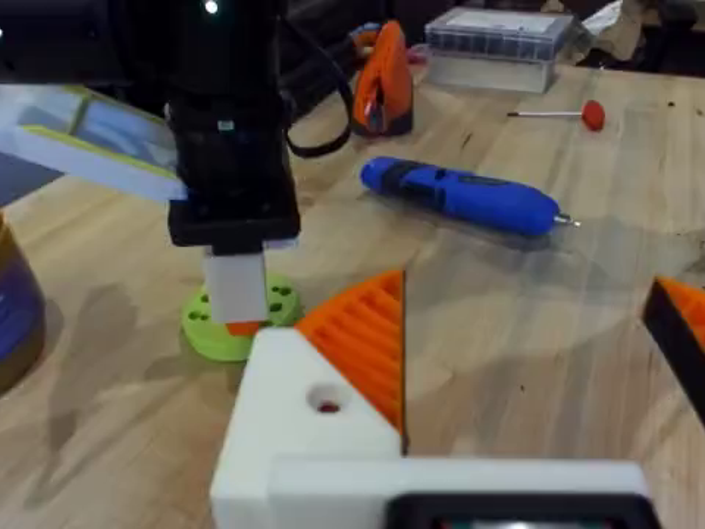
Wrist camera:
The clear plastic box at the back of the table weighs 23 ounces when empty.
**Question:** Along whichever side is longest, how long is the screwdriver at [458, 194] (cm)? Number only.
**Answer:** 21

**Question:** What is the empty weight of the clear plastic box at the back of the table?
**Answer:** The clear plastic box weighs 23 ounces when empty.

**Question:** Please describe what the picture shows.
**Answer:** The picture shows a wooden work table with a blue tool, a red-handled driver, an orange object, a lidded clear plastic box and a round green piece beneath a black device, with a white and orange gripper in the foreground.

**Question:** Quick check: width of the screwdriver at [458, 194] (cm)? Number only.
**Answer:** 5

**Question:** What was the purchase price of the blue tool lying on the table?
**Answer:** The price of the blue tool cannot be determined from the photo.

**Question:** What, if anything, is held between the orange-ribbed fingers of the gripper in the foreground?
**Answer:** Nothing; the fingers are open.

